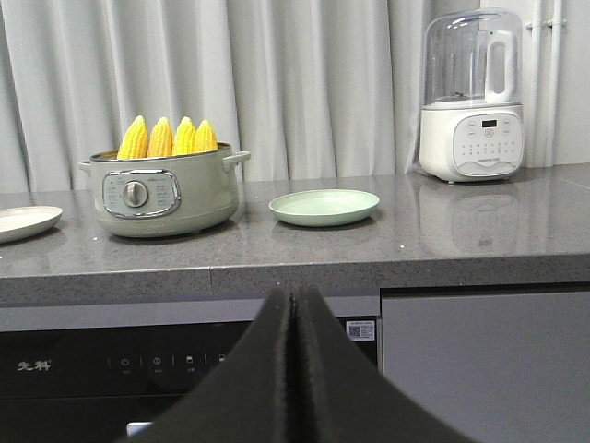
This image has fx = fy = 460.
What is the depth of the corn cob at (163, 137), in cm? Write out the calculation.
Physical size ≈ 4.0 cm
Edge pixels: (150, 136), (172, 138)
Apparent size = √((172 - 150)² + (138 - 136)²) = 22 px
Distance = focal length · physical size / apparent size = 460 · 4.0 / 22 = 83.6 cm
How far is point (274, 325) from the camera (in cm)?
9.6
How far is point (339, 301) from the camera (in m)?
0.625
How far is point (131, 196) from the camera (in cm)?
68.5
